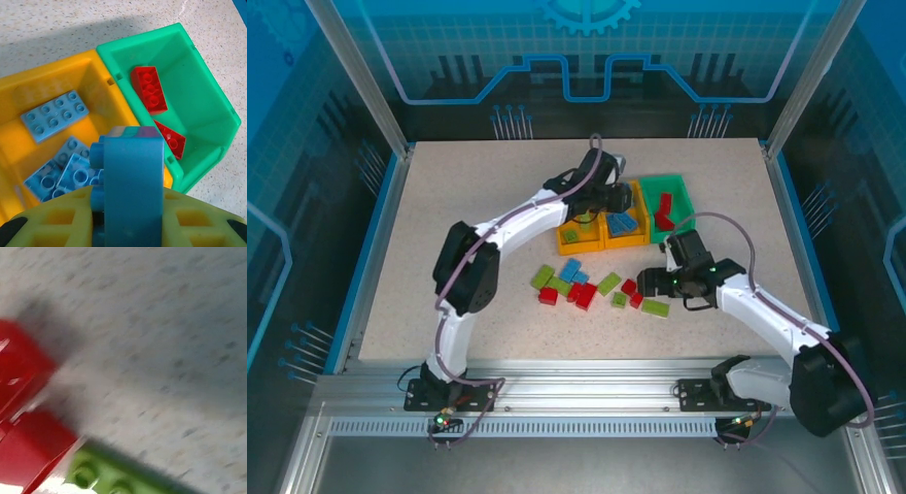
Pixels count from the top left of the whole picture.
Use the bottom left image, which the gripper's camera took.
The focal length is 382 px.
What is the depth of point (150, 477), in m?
0.155
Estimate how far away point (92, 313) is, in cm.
16.2
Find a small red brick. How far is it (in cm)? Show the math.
Pixel: (21, 459)
Endpoints: (0, 442), (43, 480)
Apparent span = √((43 − 0)² + (480 − 442)²) = 57 px
True span ≈ 2.2 cm
Distance from the camera = focal length × true span ÷ apparent span = 382 × 2.2 ÷ 57 = 14.7 cm
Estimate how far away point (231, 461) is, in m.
0.148
